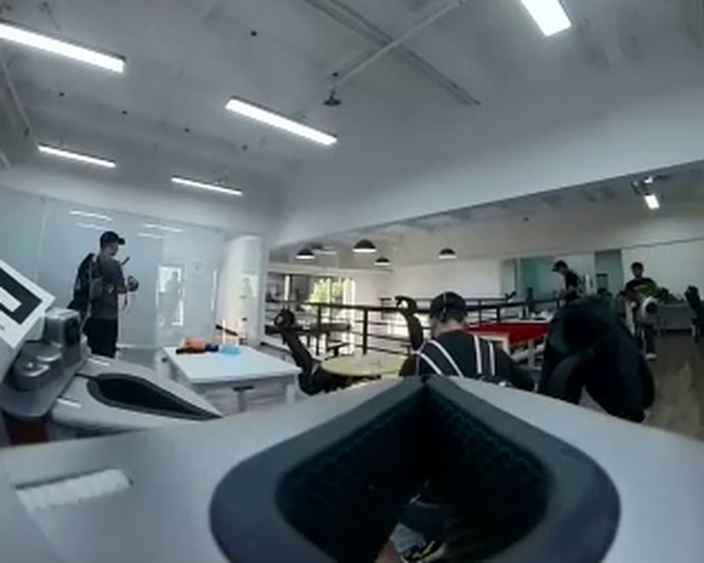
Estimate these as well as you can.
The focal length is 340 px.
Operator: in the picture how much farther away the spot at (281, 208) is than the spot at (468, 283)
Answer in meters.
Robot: Around 1.64 m, I think.
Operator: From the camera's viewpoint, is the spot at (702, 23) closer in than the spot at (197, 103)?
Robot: yes
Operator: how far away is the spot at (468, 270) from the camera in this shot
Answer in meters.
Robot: Its depth is about 4.78 m.
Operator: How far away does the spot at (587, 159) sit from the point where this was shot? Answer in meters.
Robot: I'd estimate 2.36 m.
